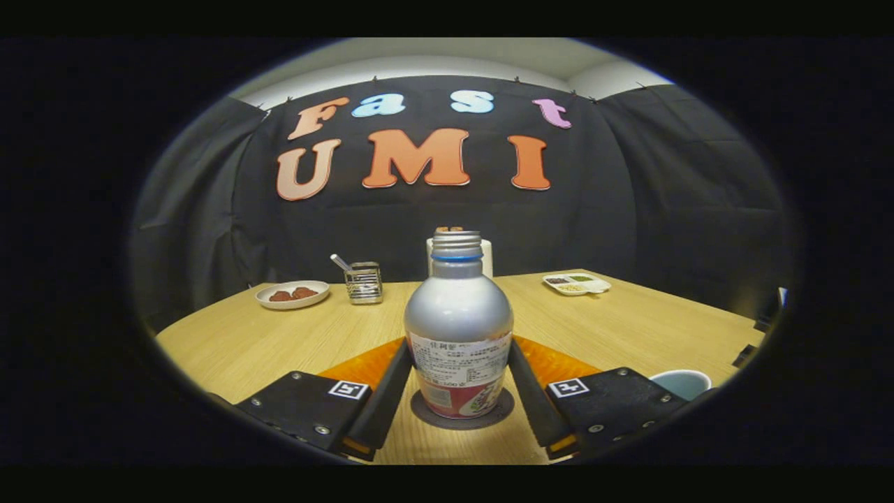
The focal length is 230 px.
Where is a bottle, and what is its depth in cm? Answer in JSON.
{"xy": [458, 329], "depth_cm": 10.2}
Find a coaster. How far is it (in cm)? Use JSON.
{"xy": [462, 418], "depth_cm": 12.5}
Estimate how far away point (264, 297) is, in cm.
44.6
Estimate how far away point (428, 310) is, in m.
0.11
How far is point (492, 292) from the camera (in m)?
0.12
